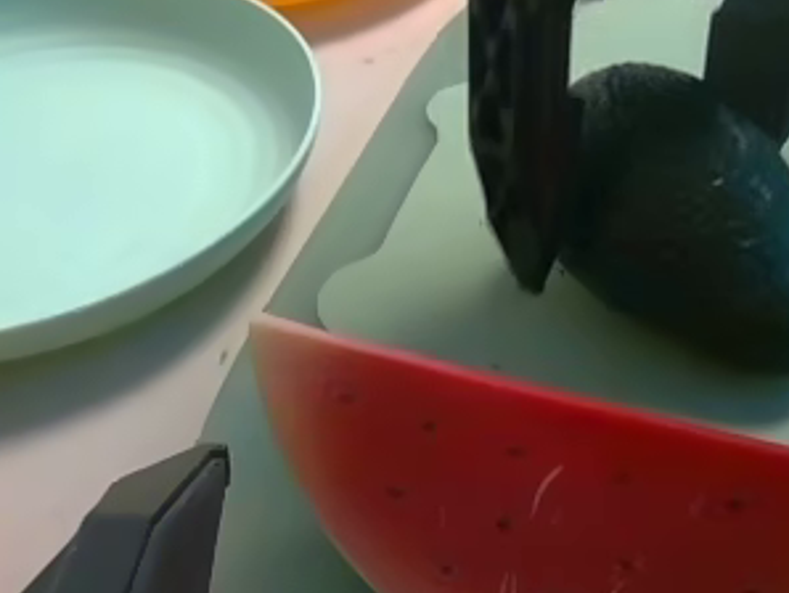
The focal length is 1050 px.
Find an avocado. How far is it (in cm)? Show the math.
Location: (697, 234)
Edge pixels: (649, 323), (747, 123)
Size in pixels = √((747 - 649)² + (323 - 123)²) = 223 px
Real size ≈ 5.3 cm
Depth = focal length × real size / size in pixels = 1050 × 5.3 / 223 = 25.0 cm
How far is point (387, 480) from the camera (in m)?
0.189
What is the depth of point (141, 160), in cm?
34.4
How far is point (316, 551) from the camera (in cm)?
24.2
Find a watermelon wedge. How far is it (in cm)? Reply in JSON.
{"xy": [610, 557], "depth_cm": 17.6}
